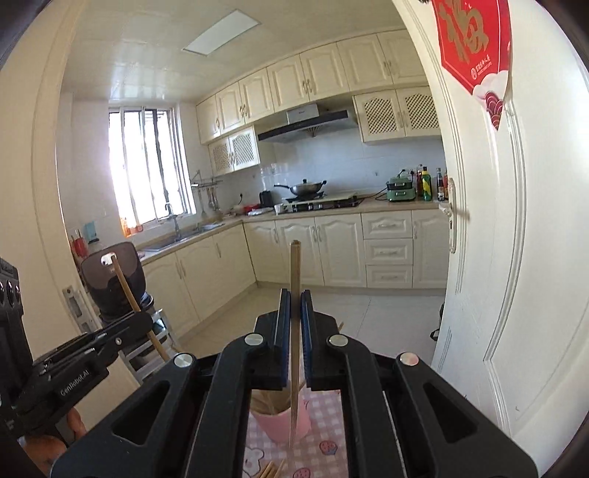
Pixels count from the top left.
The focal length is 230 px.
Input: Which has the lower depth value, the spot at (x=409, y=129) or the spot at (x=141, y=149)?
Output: the spot at (x=409, y=129)
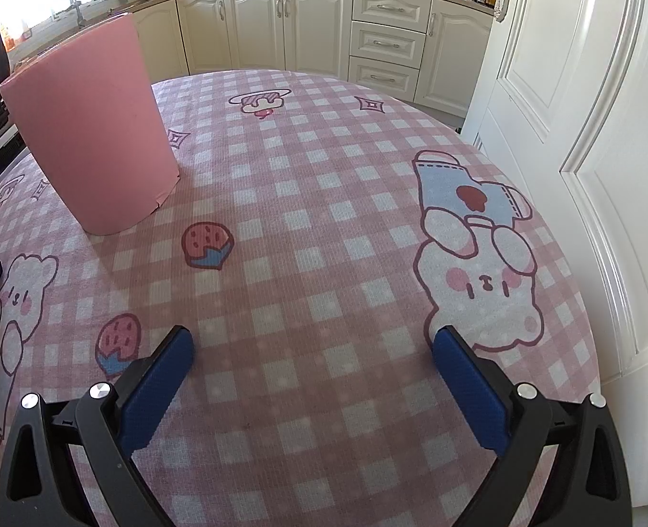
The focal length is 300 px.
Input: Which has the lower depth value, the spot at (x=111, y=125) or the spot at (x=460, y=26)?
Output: the spot at (x=111, y=125)
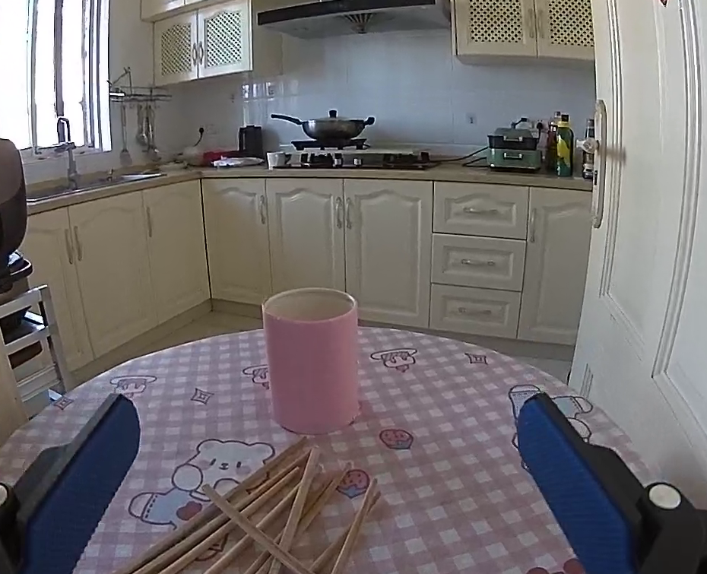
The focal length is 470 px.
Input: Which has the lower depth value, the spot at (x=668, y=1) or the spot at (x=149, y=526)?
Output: the spot at (x=149, y=526)
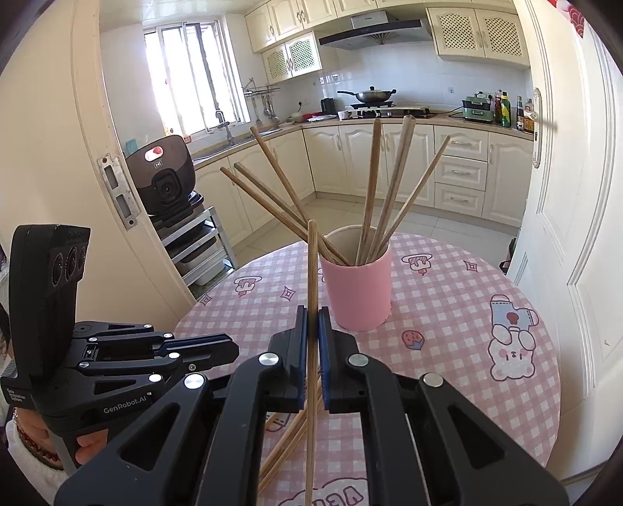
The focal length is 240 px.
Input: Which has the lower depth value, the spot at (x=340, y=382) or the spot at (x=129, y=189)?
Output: the spot at (x=340, y=382)
